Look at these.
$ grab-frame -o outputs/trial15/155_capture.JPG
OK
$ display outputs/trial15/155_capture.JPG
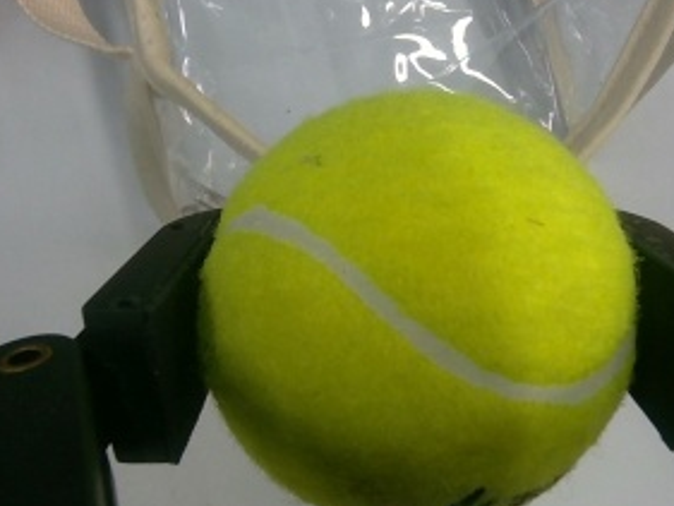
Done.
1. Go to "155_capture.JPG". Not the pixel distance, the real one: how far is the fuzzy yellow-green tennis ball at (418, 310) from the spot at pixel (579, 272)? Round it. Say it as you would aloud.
Two centimetres.
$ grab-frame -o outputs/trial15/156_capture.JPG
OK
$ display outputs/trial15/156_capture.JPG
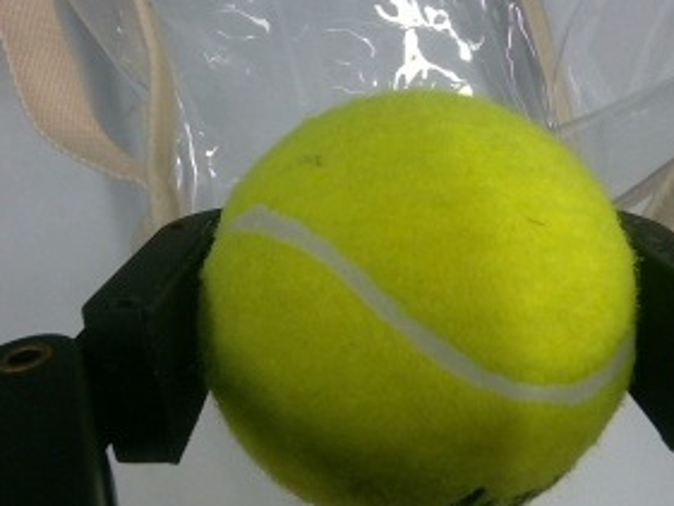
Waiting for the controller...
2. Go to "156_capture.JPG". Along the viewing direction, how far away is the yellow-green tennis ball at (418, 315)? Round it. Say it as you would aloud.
Six centimetres.
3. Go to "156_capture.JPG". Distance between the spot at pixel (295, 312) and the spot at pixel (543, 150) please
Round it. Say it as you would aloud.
Four centimetres.
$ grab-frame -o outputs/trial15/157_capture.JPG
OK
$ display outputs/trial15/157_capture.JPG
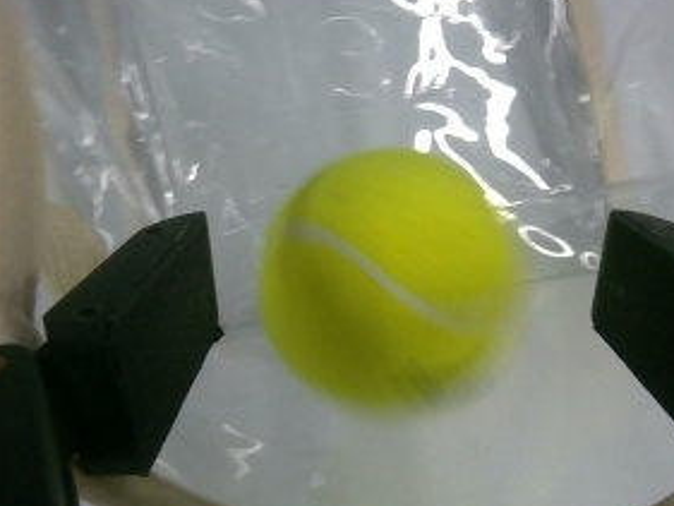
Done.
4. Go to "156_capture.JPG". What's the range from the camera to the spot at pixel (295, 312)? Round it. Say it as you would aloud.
Seven centimetres.
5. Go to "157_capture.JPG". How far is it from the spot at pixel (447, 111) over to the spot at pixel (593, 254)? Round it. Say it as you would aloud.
Eleven centimetres.
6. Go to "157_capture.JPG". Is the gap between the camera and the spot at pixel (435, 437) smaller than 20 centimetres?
No.
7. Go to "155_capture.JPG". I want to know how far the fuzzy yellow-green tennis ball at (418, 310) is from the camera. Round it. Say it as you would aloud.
Six centimetres.
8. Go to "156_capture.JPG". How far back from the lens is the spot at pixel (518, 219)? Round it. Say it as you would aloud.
Seven centimetres.
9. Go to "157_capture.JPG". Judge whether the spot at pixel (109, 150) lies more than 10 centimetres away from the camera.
Yes.
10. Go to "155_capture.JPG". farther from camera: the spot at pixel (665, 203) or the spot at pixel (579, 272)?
The spot at pixel (665, 203).
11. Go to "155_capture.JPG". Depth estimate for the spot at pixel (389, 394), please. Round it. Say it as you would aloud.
Six centimetres.
